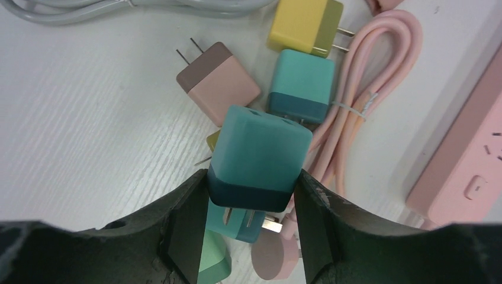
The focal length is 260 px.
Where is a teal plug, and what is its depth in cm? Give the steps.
Pixel: (303, 74)
Opposite edges: (273, 79), (330, 94)
Apparent size = √((330 − 273)² + (94 − 79)²) = 59 px
True size ≈ 4.1 cm
Distance from the camera = focal length × true size ÷ apparent size = 260 × 4.1 ÷ 59 = 18.1 cm
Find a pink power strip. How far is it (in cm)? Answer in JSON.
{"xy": [455, 191], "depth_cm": 18.7}
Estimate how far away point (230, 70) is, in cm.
17.2
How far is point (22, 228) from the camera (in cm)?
3.4
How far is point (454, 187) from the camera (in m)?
0.19
